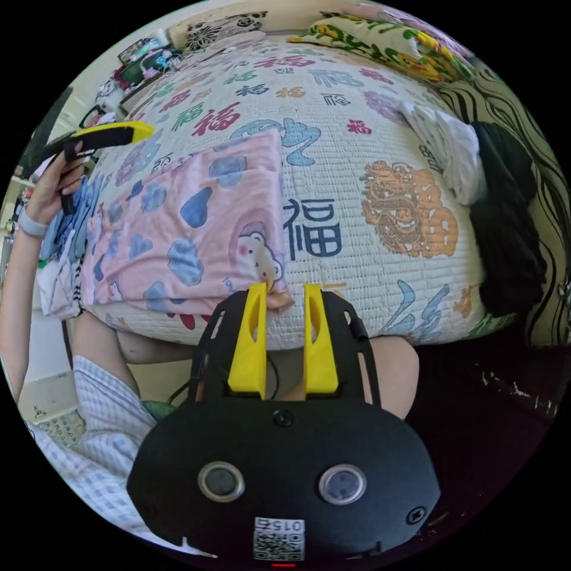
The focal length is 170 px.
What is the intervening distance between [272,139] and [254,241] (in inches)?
5.93

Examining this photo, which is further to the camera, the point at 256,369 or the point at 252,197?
the point at 252,197

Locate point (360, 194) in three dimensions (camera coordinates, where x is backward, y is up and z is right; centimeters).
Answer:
(-18.2, 12.1, 9.4)

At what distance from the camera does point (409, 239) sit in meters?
0.175

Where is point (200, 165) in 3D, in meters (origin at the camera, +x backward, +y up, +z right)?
(-0.189, 0.185, -0.128)

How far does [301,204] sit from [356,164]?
0.106 m

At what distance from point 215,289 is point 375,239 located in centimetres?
19.9

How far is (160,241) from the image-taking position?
0.191 metres

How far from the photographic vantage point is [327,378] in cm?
6.2

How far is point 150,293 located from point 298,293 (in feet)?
0.683

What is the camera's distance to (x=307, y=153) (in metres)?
0.189

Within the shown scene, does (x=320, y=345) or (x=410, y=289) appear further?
(x=410, y=289)

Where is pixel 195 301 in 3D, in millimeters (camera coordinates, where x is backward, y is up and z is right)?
(-194, -15, -116)

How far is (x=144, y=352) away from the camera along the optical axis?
0.359 metres

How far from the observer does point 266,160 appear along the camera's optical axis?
17.5 cm

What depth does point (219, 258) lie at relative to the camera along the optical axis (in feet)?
0.605

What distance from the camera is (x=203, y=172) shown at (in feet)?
0.612

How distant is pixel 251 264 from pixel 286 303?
57 millimetres

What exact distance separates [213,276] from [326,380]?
6.67 inches

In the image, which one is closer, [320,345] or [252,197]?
[320,345]

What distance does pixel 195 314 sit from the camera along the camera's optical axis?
20.4 centimetres
